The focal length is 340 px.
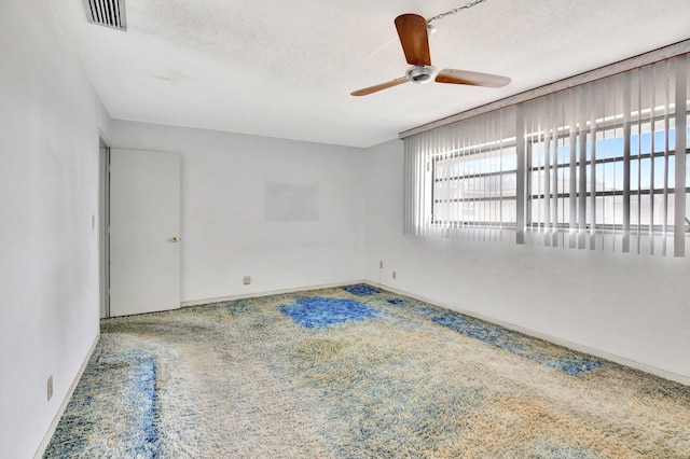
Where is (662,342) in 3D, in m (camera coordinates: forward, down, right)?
(2.63, 0.87, 2.45)

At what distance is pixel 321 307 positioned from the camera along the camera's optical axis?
4574 millimetres

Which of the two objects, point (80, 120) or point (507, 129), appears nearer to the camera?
point (80, 120)

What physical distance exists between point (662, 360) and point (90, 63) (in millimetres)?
5073

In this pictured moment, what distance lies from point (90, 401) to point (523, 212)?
3.94 m

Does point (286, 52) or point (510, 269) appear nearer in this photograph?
point (286, 52)

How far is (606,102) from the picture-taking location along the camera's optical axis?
2.83m

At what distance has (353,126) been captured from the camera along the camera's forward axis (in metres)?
4.66

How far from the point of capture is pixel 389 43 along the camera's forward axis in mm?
2426

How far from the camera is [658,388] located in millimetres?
2473

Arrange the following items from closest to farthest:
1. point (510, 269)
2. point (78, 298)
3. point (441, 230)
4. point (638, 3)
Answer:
point (638, 3), point (78, 298), point (510, 269), point (441, 230)

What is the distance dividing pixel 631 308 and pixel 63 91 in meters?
4.50

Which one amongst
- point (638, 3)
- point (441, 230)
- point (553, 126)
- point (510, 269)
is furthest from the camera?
point (441, 230)

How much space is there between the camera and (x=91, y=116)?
3107 millimetres

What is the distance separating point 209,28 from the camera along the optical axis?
2.25 meters

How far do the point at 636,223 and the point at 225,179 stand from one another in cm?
464

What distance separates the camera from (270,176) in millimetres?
5238

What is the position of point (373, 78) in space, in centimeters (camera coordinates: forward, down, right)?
(302, -134, 25)

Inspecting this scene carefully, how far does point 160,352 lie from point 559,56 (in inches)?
161

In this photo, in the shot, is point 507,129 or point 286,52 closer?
point 286,52

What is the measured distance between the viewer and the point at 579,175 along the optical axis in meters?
3.00

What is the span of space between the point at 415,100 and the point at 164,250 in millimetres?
3583

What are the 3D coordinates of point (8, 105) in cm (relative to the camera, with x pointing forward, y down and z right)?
(146, -53, -144)
